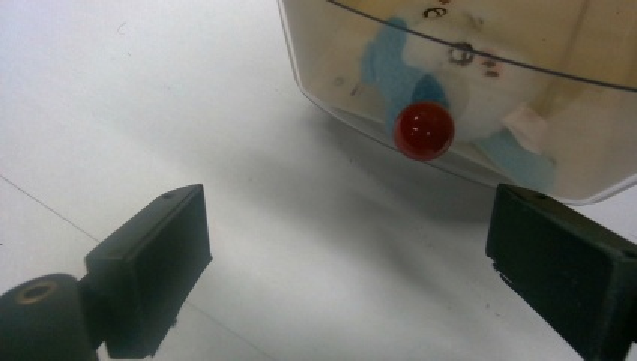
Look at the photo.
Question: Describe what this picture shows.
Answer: Two dark gripper fingers are open over a white surface, facing a translucent drawer or bin with a shiny red knob and some blue and white items inside.

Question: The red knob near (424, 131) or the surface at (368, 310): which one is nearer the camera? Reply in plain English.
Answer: The red knob near (424, 131), by the look of it.

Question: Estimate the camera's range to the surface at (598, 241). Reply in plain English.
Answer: Depth: 2.4 inches.

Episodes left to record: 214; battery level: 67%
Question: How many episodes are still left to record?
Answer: There are 214 episodes left to record.

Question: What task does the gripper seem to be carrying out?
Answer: Opening or closing a drawer

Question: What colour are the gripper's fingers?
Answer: Dark grey or black

